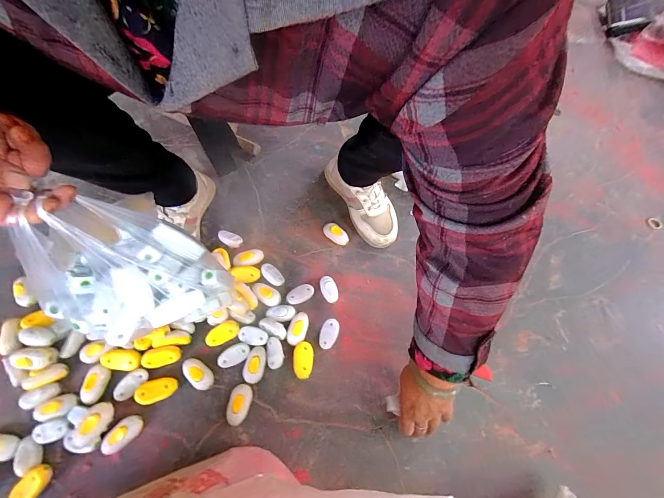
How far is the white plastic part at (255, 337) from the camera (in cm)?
53.0
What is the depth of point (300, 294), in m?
0.565
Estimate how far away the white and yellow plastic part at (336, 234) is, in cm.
63.4
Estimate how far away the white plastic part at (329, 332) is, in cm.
54.7
